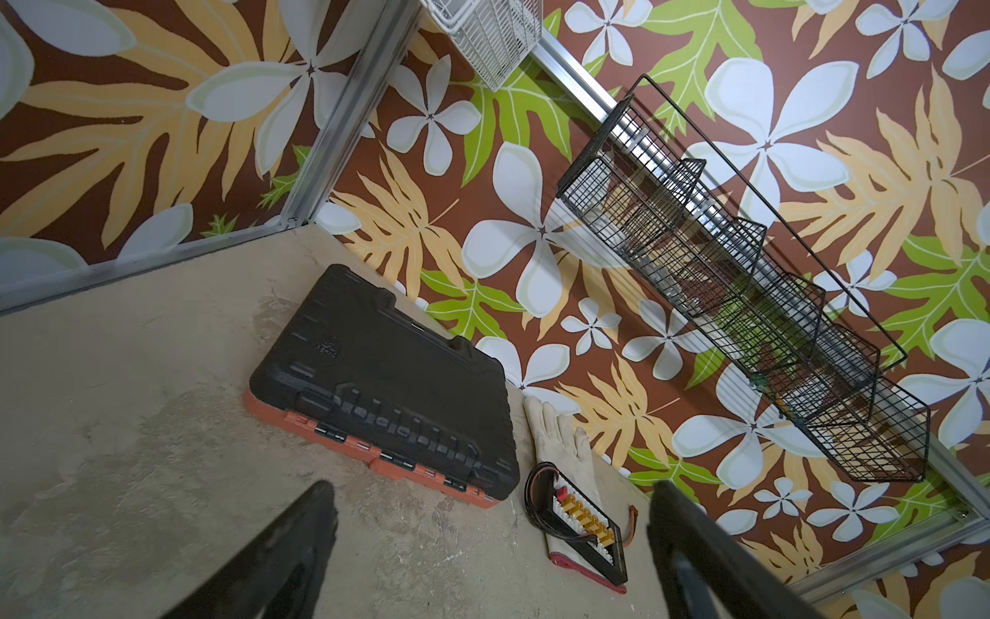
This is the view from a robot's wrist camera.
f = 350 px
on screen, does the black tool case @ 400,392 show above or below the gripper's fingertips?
Above

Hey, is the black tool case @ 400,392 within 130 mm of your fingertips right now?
No

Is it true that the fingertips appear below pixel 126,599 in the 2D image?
No

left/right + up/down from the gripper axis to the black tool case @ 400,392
Left: 85 mm, then down: 129 mm

